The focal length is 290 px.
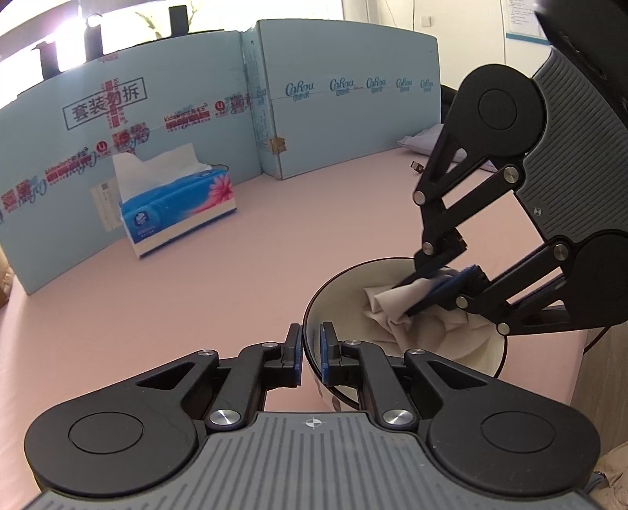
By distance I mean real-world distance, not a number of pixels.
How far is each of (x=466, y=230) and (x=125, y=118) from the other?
1.543 feet

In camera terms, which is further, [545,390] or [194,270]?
[194,270]

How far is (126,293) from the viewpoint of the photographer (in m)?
0.272

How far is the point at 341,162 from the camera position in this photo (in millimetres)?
524

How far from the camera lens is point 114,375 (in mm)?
186

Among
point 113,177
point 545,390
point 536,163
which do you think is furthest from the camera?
point 113,177

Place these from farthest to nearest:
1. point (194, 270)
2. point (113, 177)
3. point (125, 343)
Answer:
point (113, 177) → point (194, 270) → point (125, 343)

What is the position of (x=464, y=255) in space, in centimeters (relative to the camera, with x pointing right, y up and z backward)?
(15.0, 0.8, -26.6)

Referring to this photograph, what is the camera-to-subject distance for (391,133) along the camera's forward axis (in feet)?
1.829

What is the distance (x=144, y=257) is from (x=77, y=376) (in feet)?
0.596

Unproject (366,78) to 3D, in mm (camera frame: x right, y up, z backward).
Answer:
(98, 345, -463)

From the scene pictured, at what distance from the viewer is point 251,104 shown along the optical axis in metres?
0.435

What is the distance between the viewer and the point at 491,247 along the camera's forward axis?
270 mm

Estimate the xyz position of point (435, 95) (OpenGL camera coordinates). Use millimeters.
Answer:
(295, 407, -581)

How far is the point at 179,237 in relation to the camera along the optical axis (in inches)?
13.99

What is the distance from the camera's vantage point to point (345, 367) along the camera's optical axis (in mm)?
105

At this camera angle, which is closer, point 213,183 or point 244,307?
point 244,307

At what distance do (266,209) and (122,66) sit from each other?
1.014 ft

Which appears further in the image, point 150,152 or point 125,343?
point 150,152

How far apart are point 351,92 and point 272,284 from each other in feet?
1.301

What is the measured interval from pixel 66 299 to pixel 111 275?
7.4 centimetres

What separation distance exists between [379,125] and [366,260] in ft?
1.250

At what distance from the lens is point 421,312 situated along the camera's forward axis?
0.172 m
